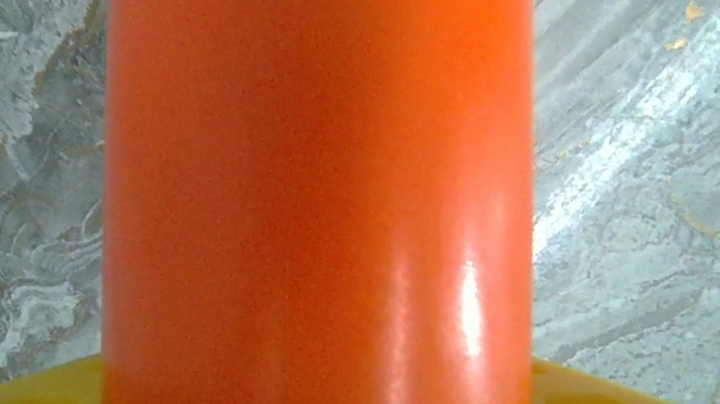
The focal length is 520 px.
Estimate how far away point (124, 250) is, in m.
0.061
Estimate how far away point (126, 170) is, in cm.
6.1
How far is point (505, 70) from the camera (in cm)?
6.1
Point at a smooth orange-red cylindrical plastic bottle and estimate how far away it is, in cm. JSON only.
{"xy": [317, 192], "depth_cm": 5.3}
